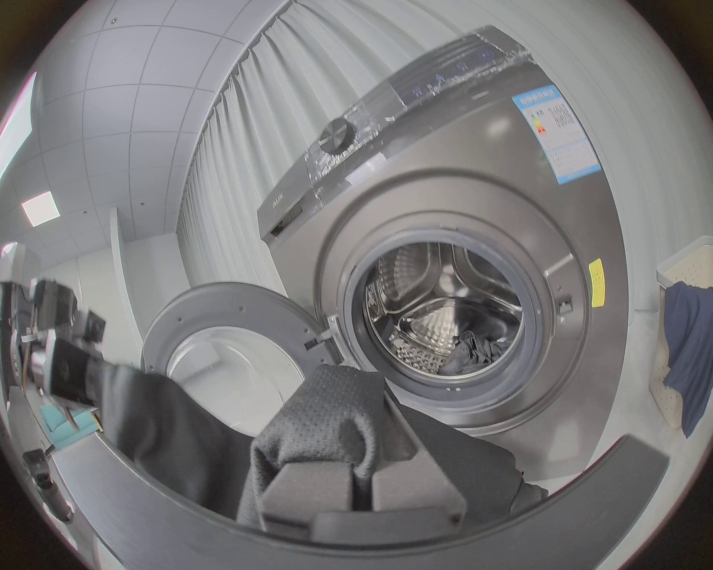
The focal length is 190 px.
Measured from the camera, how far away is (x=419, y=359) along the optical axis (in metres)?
0.550

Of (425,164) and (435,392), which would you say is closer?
(425,164)

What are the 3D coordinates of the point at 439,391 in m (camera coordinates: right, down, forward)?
(0.164, 0.214, 0.336)

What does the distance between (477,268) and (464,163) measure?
0.346 metres

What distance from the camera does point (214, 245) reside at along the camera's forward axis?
182.7 centimetres

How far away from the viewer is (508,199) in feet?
0.570

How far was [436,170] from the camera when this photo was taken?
0.679 feet

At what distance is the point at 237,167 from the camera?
1259 millimetres

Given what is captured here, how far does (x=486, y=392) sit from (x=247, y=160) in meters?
1.764

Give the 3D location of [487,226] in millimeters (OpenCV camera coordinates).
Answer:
(156, -70, 200)

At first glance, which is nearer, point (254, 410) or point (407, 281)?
point (254, 410)

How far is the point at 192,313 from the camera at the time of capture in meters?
0.289

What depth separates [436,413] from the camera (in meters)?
0.310

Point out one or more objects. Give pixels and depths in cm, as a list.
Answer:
- drum (447, 311): 56.2 cm

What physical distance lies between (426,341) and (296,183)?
586 millimetres

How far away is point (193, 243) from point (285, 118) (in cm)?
255.0

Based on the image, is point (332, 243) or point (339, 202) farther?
point (332, 243)

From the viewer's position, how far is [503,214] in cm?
18.4
